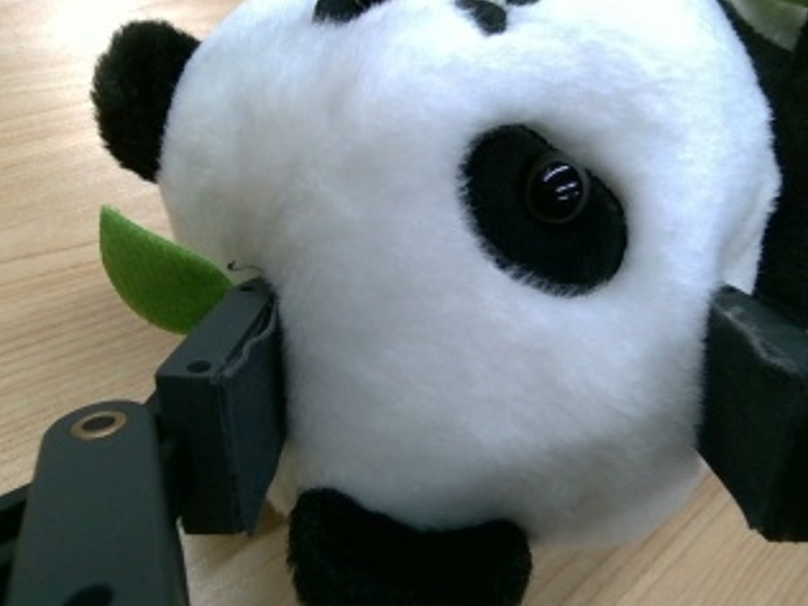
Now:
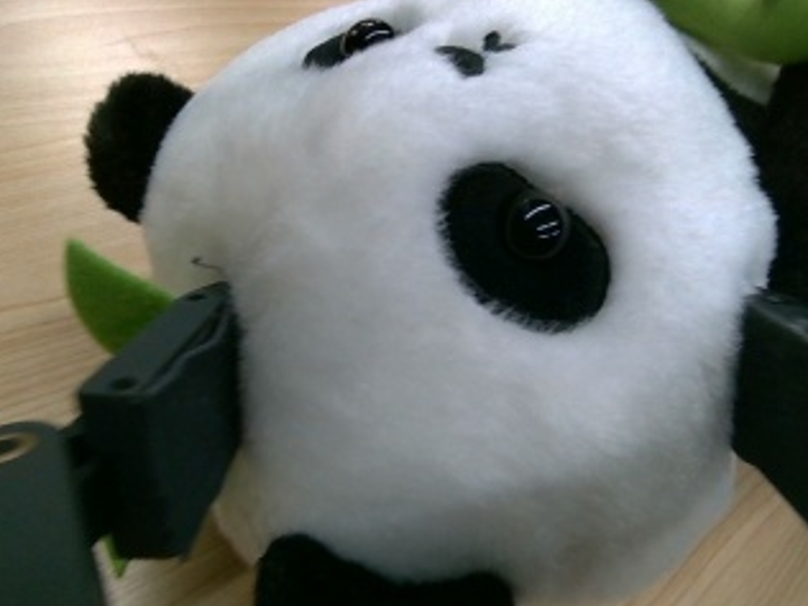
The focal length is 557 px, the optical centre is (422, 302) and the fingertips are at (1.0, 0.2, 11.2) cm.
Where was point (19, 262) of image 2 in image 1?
[48, 212]
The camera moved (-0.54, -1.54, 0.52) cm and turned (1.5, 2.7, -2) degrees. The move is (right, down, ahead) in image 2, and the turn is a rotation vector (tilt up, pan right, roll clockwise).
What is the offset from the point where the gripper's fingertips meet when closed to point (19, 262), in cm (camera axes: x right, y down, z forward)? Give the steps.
Same point in image 1: (48, 212)
Lens distortion: small
Without the rotation = (48, 212) rotated by (-1.5, -2.7, 2) degrees = (14, 210)
Shift in y = 210 - 262 = -52 px
Pixels from centre = 210 - 302 = -92 px
Depth = (focal length * move down - pixels from centre * move ahead) / shift = (557 * (-1.54) - (-92) * 0.52) / (-52) = (-857.78 - (-47.84)) / (-52) = -809.94 / (-52) = 15.6 cm
Right of the camera = (x - centre x) * depth / focal length = (19 - 422) * 15.6 / 557 = -11.3 cm
Down from the camera = (y - centre y) * depth / focal length = (262 - 302) * 15.6 / 557 = -1.1 cm
From the fingertips = (right, down, depth) - fingertips = (-11.3, -1.1, 15.6) - (1.0, 0.2, 11.2) = (-12.3, -1.3, 4.4) cm
If I closed now, would that point be between the fingertips? no
